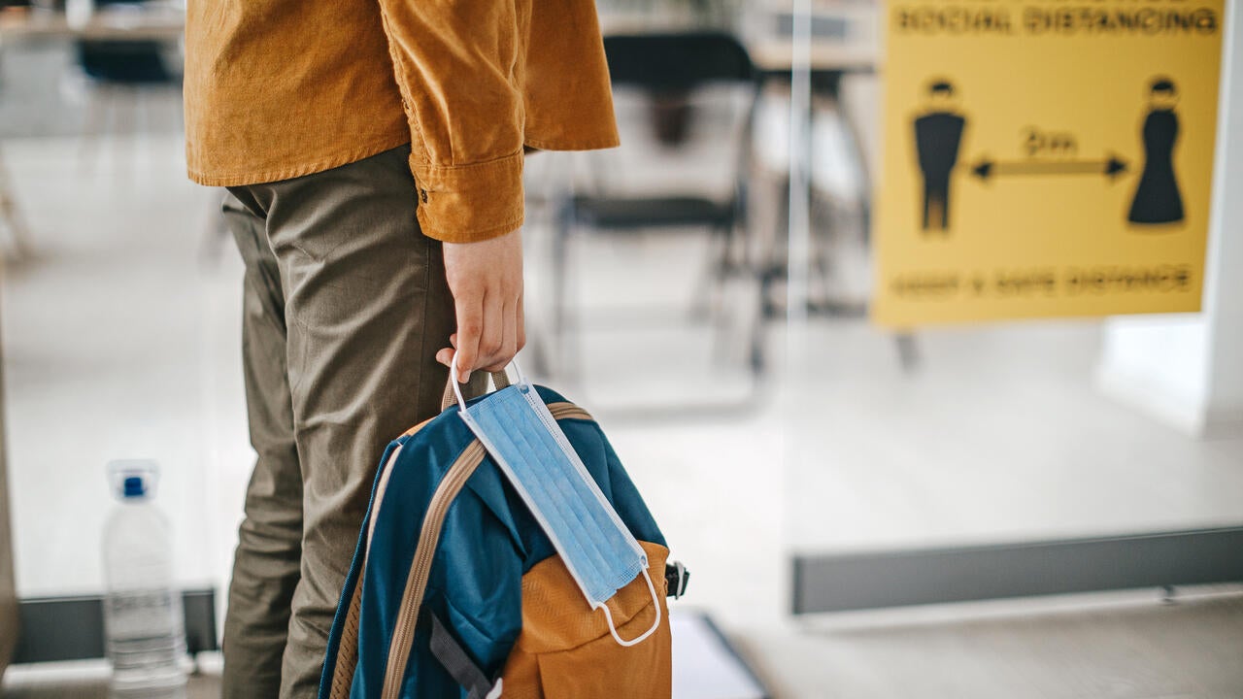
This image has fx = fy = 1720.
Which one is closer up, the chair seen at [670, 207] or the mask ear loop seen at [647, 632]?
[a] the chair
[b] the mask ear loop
[b]
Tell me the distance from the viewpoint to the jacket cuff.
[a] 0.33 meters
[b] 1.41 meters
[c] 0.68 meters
[b]
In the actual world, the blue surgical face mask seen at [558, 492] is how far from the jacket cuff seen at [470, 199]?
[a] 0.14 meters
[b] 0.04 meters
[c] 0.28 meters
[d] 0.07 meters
[c]
